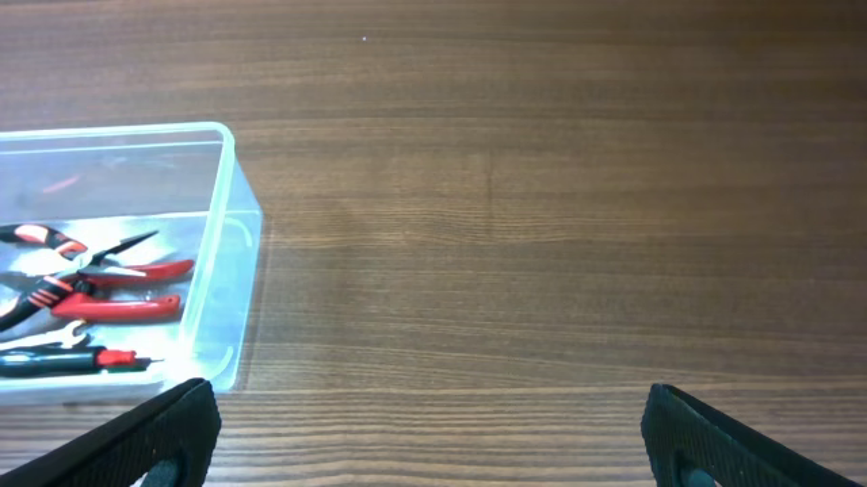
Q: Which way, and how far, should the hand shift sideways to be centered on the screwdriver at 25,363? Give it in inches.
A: left: 11.1
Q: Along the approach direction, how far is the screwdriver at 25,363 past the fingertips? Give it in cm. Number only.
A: 16.5
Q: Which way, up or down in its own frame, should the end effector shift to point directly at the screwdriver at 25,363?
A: down
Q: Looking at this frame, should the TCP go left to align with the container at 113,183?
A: yes
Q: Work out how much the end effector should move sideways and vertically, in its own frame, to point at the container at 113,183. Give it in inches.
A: left: 10.4 and down: 1.4
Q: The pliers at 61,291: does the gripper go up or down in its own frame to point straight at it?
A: down
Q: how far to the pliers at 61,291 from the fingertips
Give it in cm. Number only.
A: 36.9
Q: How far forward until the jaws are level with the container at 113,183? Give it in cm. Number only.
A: 27.5
